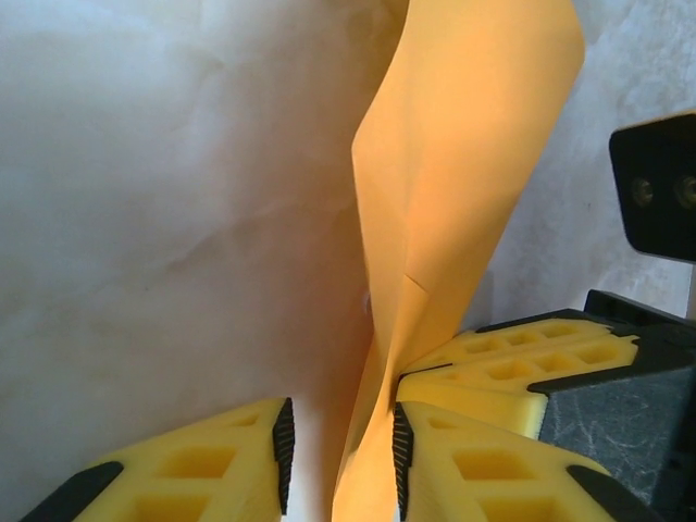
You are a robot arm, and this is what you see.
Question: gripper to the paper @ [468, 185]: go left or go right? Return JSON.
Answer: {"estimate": "right"}

